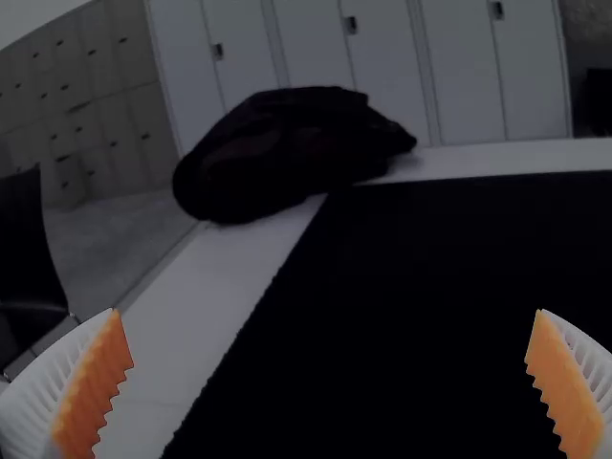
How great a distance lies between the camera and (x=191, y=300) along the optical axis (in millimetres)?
655

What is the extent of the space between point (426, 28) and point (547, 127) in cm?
102.5

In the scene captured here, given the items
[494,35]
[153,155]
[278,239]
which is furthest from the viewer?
[153,155]

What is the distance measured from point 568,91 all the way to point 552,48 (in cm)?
33.2

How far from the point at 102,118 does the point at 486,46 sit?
9.338 ft

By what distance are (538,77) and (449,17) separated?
693mm

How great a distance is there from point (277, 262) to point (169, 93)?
10.423ft

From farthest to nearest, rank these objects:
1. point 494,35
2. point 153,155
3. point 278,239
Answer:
point 153,155, point 494,35, point 278,239

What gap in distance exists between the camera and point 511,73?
10.014 feet

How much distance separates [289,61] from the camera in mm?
3285

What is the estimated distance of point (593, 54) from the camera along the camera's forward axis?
3184mm

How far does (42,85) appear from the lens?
3581mm

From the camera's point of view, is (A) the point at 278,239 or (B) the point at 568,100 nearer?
(A) the point at 278,239

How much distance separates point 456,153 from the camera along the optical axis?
1034 mm

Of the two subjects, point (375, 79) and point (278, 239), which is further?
point (375, 79)

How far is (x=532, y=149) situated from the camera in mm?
985

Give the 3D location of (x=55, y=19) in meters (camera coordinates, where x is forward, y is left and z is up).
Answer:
(3.317, 2.251, 1.776)

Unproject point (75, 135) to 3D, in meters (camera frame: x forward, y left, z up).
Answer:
(3.737, 2.109, 0.844)

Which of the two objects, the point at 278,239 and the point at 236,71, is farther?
the point at 236,71

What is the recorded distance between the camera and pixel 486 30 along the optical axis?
116.54 inches

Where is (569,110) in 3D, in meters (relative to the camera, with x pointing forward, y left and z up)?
(3.083, -1.565, 0.853)

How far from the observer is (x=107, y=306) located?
2282mm

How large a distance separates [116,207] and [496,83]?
9.567ft
